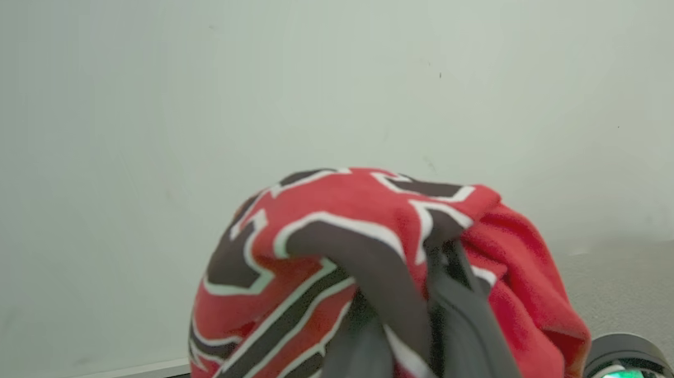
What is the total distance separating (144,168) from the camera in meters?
0.591

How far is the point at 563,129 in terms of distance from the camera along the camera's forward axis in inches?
32.41

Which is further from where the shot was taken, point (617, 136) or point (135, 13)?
point (617, 136)

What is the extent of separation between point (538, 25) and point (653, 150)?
584mm

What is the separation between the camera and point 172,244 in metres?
0.645

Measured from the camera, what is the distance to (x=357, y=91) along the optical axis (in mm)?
645

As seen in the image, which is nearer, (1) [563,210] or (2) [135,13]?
(2) [135,13]

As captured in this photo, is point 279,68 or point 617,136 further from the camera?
point 617,136

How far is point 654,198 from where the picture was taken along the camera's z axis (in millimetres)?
1049

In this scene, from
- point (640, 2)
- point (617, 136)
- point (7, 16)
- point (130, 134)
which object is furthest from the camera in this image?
point (617, 136)

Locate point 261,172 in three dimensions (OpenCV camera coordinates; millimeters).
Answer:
(-111, -25, 646)

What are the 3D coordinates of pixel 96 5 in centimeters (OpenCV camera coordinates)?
(-27.3, -21.2, 50.7)

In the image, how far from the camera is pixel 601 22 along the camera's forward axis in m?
0.748

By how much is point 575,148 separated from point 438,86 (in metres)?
0.423

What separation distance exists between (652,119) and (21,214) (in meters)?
1.275

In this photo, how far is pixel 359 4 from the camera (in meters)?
0.596

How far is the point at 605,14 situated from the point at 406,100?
1.592 feet

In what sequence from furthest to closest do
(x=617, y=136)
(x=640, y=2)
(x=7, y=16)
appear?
(x=617, y=136)
(x=640, y=2)
(x=7, y=16)

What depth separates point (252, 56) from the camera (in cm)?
58.0

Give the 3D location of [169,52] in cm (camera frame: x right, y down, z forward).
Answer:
(-20.8, -17.3, 54.9)

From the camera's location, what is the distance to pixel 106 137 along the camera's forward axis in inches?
22.15

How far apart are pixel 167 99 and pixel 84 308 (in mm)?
334

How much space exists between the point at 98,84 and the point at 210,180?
18.0cm
